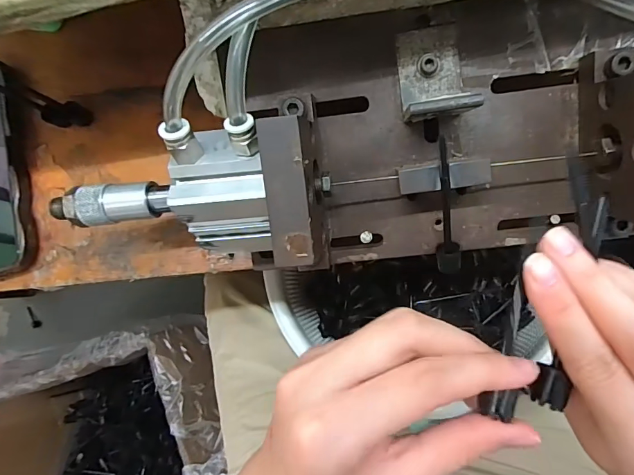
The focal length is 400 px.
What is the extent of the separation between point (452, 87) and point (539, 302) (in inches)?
5.42

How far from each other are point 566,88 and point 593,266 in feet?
0.426

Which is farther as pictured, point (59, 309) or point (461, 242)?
point (59, 309)

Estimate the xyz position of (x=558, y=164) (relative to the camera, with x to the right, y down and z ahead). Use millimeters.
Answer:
(146, -44, 233)

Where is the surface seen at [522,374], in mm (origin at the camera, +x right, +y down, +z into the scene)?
(76, 50, 143)

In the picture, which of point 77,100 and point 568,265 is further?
point 77,100

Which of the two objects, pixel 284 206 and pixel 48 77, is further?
pixel 48 77

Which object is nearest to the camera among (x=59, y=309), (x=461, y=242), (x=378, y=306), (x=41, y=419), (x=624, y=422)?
(x=624, y=422)

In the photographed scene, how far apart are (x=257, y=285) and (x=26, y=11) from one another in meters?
0.338

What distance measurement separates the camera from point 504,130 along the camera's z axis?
234 millimetres

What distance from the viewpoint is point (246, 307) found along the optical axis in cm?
48.3

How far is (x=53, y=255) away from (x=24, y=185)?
0.186 ft

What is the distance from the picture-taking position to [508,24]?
222 millimetres

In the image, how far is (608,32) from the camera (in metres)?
0.215

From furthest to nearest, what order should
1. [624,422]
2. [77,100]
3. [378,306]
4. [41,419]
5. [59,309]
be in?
[59,309]
[41,419]
[378,306]
[77,100]
[624,422]

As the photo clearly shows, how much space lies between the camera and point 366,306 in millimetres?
447

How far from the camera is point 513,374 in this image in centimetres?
14.2

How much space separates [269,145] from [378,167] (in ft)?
0.282

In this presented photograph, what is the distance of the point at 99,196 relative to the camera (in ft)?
0.773

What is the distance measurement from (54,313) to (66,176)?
40.37 inches

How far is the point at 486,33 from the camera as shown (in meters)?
0.225

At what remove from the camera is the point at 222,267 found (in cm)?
29.8

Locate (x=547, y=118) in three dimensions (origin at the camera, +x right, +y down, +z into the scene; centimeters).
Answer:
(13.7, -7.1, 23.0)
